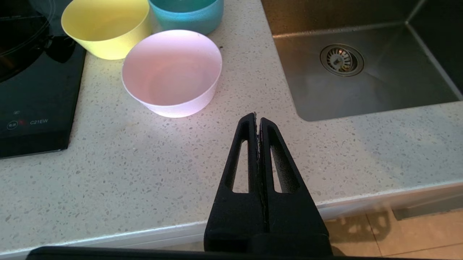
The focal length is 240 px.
depth from camera for the pink bowl located at column 172, row 63
12.6 in

Grasp planning: width of the drain strainer?
4.6 in

which is deeper the drain strainer or the yellow bowl located at column 106, row 24
the drain strainer

